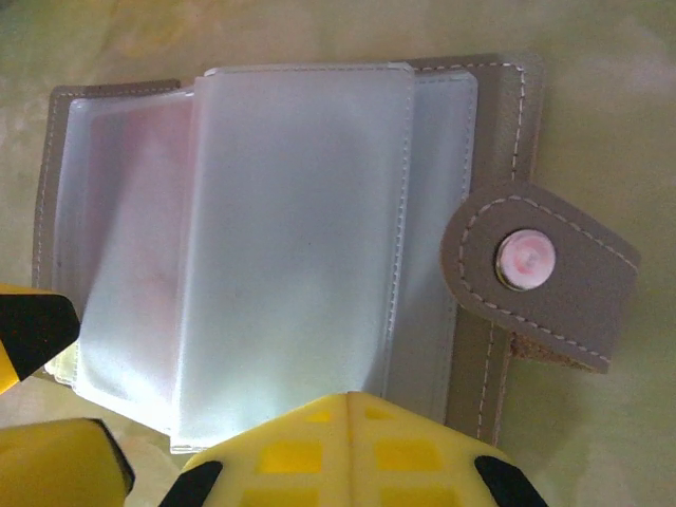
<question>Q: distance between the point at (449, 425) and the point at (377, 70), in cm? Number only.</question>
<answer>7.8</answer>
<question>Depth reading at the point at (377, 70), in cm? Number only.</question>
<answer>8.9</answer>
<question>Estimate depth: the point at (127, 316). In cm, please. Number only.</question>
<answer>12.0</answer>
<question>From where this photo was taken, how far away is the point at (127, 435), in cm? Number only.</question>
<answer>13.0</answer>
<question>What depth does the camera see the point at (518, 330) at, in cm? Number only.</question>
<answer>6.7</answer>
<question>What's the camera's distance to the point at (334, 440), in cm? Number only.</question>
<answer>7.0</answer>
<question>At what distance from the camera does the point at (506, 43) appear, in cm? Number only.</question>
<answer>9.1</answer>
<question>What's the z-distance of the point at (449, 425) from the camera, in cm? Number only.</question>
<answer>8.7</answer>
